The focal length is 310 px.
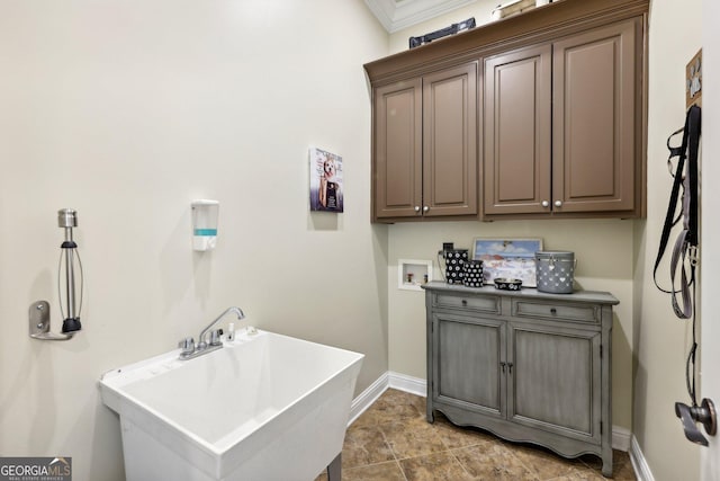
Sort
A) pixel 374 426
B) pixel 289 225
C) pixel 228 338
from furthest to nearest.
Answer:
1. pixel 374 426
2. pixel 289 225
3. pixel 228 338

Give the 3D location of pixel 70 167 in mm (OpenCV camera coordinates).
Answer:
(-946, -239, 1014)

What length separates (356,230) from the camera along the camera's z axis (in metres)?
2.44

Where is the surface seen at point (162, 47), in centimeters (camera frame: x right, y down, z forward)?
(-80, -78, 126)

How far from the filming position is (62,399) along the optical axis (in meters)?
1.00

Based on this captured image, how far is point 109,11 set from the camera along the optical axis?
110 cm

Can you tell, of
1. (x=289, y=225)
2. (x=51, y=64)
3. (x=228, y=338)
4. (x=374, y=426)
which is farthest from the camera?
(x=374, y=426)

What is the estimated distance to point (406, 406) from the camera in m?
2.53

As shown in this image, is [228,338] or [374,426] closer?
[228,338]

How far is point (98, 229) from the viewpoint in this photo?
3.55 feet

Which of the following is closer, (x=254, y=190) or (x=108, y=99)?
(x=108, y=99)

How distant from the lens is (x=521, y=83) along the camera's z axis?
2033mm

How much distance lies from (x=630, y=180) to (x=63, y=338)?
2649 millimetres

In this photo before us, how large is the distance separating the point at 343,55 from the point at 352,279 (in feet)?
5.48

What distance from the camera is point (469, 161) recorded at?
221 cm

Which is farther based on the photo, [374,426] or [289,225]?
[374,426]

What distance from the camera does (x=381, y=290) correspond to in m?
2.80

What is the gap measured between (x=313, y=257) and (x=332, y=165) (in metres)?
0.65

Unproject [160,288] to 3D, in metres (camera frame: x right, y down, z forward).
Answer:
(-0.81, 0.20, 1.26)

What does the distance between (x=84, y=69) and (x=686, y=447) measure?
2.63m

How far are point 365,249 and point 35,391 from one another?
194 cm

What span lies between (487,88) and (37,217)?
242 cm

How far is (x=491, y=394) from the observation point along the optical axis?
2070 mm
